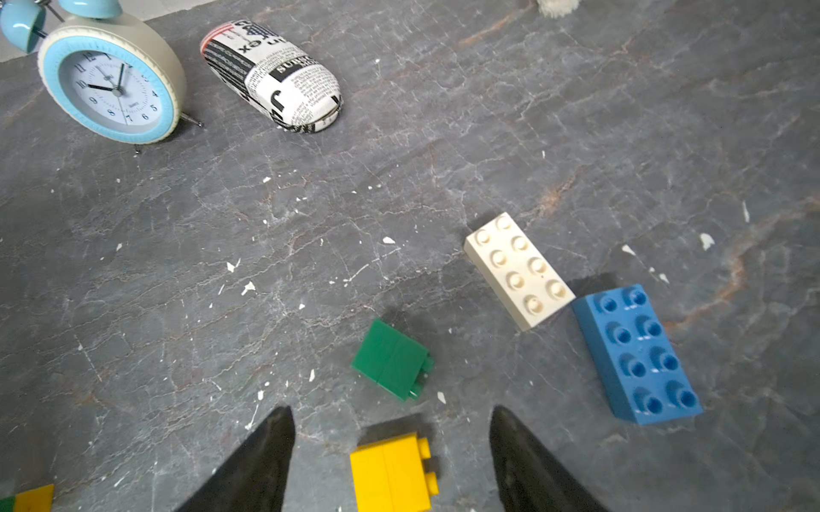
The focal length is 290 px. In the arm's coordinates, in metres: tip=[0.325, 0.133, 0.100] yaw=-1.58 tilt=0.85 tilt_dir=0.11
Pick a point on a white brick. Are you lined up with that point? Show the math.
White brick: pixel (534, 292)
Where the gripper would land, going straight down: (416, 401)
Gap right in the picture ~ 0.072 m
Gap up in the picture ~ 0.057 m
Picture right, in the arm's axes = (cos(yaw), sin(yaw)) = (cos(-1.58), sin(-1.58)) = (-0.009, -1.000)
Picture up, in the arm's axes = (-sin(yaw), cos(yaw)) = (1.000, -0.009)
Move = gap right * picture right + gap up * picture up = 0.072 * (-0.009, -1.000) + 0.057 * (1.000, -0.009) = (0.056, -0.073) m
New position = tip + move = (0.325, 0.133) + (0.056, -0.073) = (0.381, 0.060) m
Length of the move = sqrt(0.056**2 + (-0.073)**2) = 0.092 m
Lined up (within 0.02 m)? 0.092 >= 0.02, so no
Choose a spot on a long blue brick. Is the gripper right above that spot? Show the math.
Long blue brick: pixel (650, 393)
Where the gripper would land, going straight down: (416, 401)
Gap right in the picture ~ 0.122 m
Gap up in the picture ~ 0.006 m
Picture right, in the arm's axes = (cos(yaw), sin(yaw)) = (cos(-1.58), sin(-1.58)) = (-0.009, -1.000)
Picture up, in the arm's axes = (-sin(yaw), cos(yaw)) = (1.000, -0.009)
Move = gap right * picture right + gap up * picture up = 0.122 * (-0.009, -1.000) + 0.006 * (1.000, -0.009) = (0.005, -0.122) m
New position = tip + move = (0.325, 0.133) + (0.005, -0.122) = (0.330, 0.011) m
Length of the move = sqrt(0.005**2 + (-0.122)**2) = 0.122 m
Lined up (within 0.02 m)? 0.122 >= 0.02, so no
